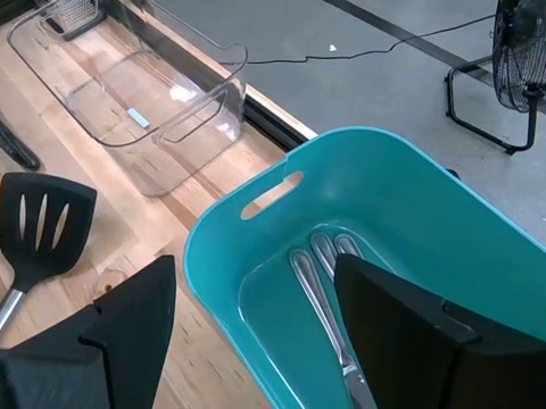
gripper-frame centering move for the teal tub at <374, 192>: 0.117 metres right, 0.044 metres down
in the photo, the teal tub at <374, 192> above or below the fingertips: above
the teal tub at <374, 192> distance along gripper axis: 0.203 metres
